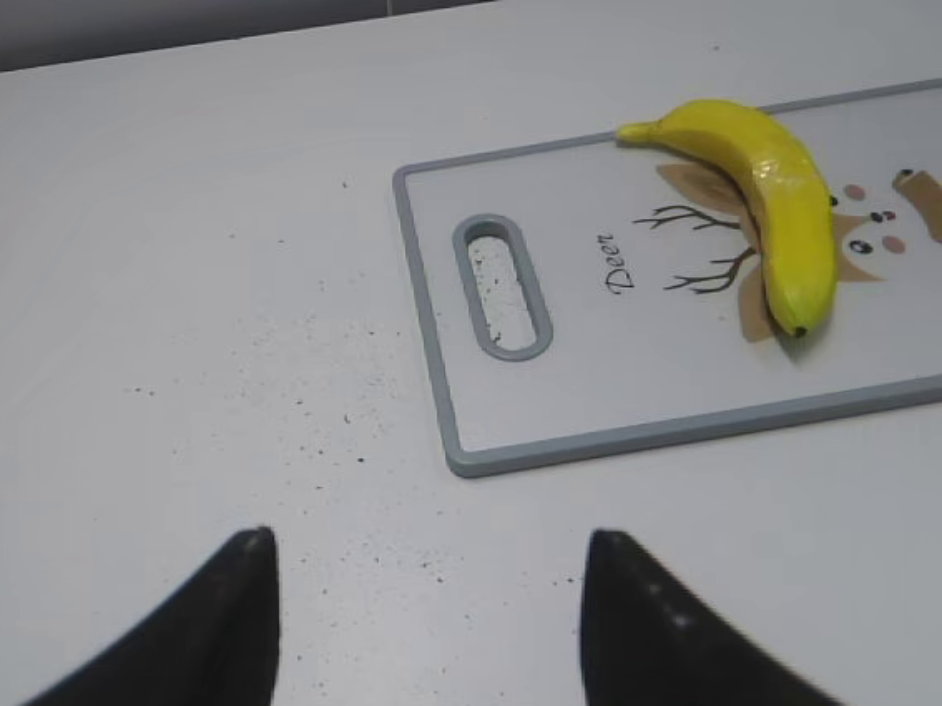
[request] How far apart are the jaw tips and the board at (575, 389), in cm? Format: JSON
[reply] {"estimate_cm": 28.0}
